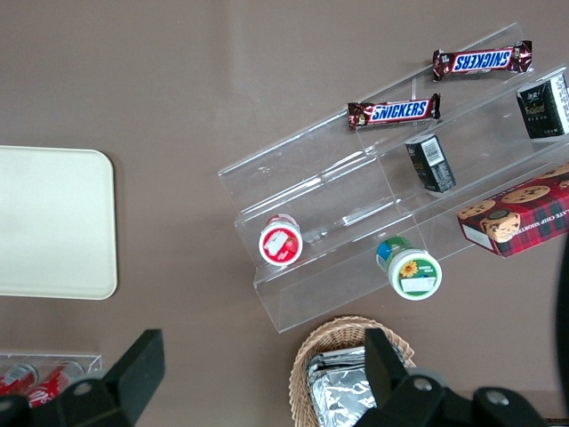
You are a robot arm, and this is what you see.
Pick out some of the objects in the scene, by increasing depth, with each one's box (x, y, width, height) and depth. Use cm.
1. white tub with green lid: [376, 237, 66, 64]; 35.6 cm
2. white tub with red lid: [259, 214, 44, 52]; 40.6 cm
3. small black box: [405, 134, 50, 59]; 44.1 cm
4. Snickers candy bar: [348, 93, 92, 36]; 49.9 cm
5. silver foil bag: [307, 347, 68, 80]; 51.7 cm
6. clear plastic organizer: [220, 68, 345, 264]; 56.6 cm
7. wicker basket: [289, 316, 126, 111]; 59.1 cm

